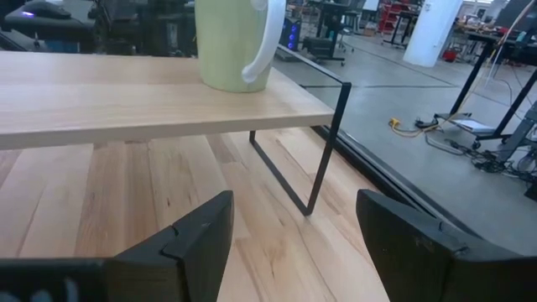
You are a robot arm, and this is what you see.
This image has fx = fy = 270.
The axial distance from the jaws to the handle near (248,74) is 18.5 centimeters.
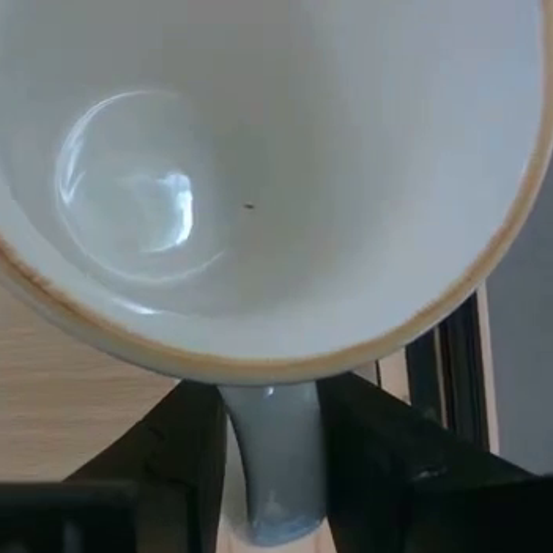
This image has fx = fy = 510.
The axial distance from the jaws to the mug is 2.0 centimeters.
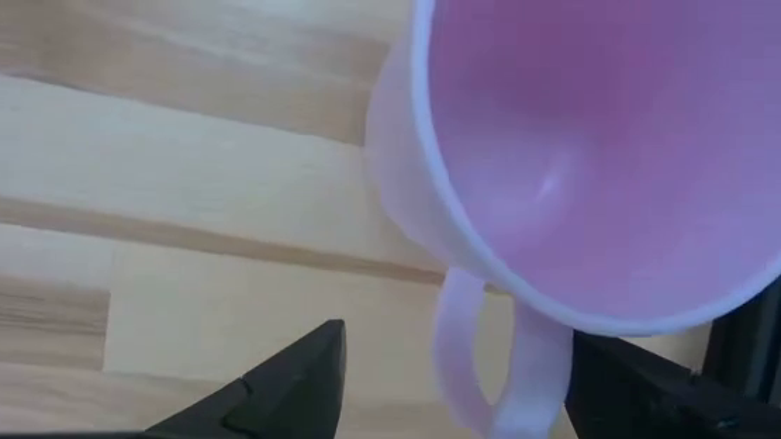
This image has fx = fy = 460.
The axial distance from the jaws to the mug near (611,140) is 5.9 centimeters.
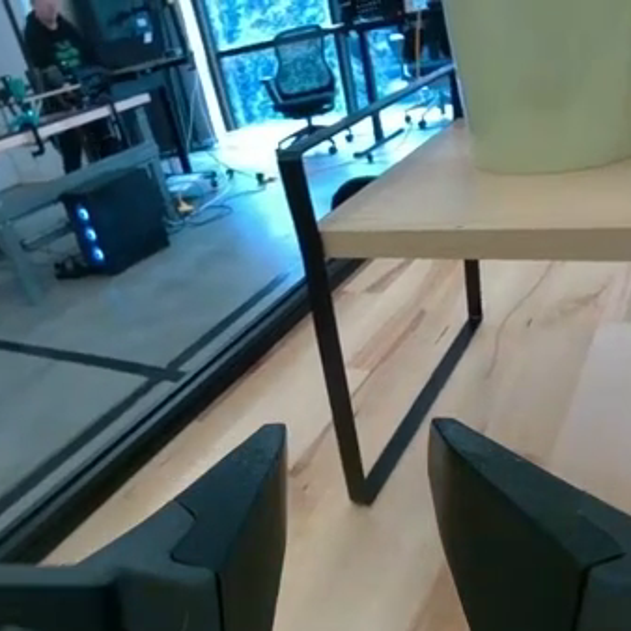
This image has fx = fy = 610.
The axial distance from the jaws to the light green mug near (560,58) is 15.4 centimeters.
